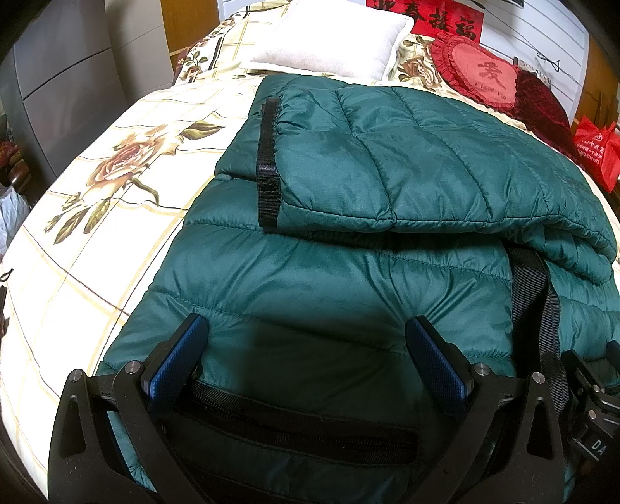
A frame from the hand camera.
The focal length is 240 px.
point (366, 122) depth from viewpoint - 13.0 cm
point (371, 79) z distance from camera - 46.5 cm
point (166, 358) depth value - 7.1 cm
